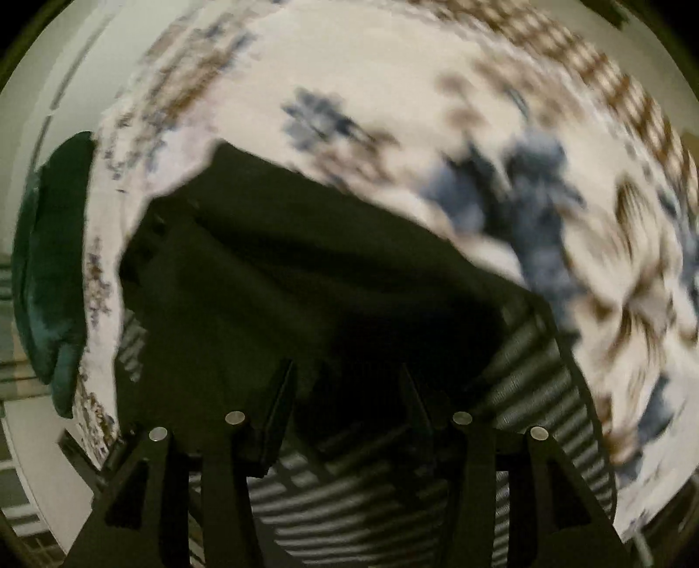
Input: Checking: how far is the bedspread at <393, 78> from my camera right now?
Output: About 15.6 cm.
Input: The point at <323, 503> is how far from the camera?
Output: About 18.0 cm.
